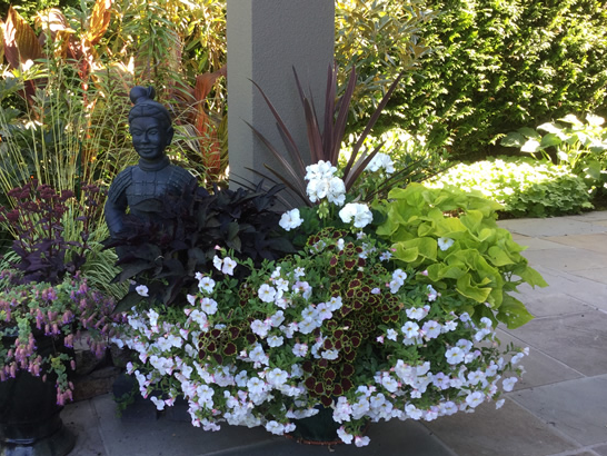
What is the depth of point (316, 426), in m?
2.420
